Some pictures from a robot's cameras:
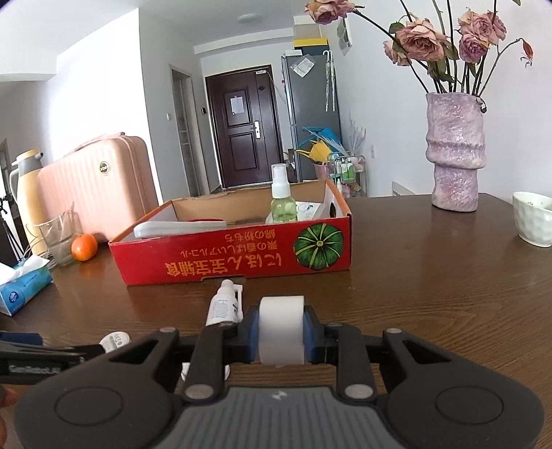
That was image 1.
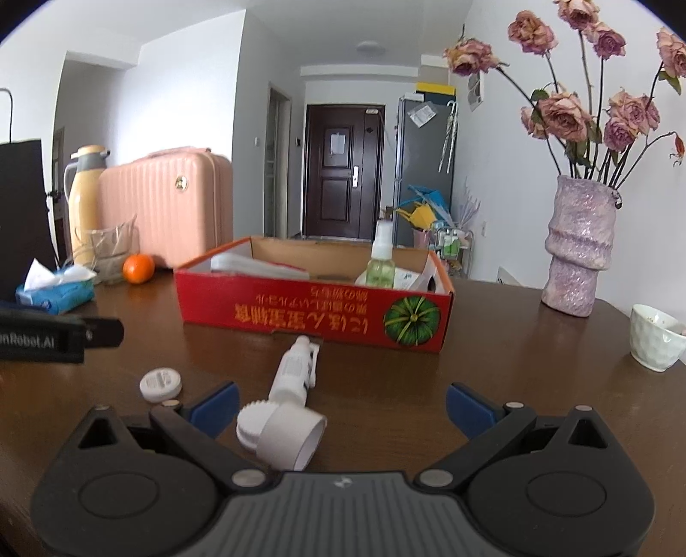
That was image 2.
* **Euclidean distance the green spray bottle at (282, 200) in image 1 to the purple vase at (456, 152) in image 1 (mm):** 357
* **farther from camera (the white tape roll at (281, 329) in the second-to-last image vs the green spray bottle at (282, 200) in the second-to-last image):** green spray bottle
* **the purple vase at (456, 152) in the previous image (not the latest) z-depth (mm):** 416
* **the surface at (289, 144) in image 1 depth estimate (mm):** 4564
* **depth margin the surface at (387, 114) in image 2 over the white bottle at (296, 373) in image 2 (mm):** 3692
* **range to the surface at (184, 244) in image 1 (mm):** 316
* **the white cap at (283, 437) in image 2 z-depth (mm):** 166
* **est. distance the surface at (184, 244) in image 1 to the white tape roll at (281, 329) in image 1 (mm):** 238
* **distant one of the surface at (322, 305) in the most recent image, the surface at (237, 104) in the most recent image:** surface at (237, 104) in the most recent image
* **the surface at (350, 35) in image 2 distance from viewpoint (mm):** 2541
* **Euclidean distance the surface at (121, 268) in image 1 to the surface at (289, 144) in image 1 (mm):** 4486
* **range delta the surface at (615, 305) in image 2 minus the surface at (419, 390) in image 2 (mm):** 264
